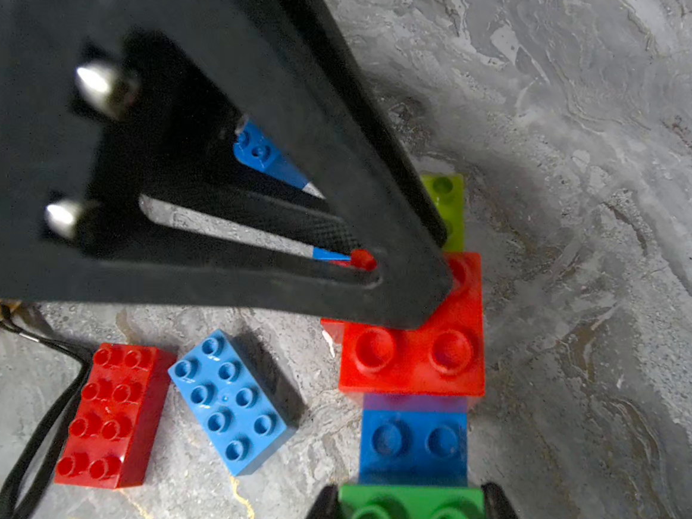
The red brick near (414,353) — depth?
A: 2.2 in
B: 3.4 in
B
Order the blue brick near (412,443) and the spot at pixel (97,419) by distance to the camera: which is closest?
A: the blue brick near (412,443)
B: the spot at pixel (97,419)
A
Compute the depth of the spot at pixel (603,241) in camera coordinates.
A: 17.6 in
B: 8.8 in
B
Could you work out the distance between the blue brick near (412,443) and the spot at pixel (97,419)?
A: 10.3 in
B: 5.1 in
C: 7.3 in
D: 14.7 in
C
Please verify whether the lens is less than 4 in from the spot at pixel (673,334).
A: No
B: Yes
A
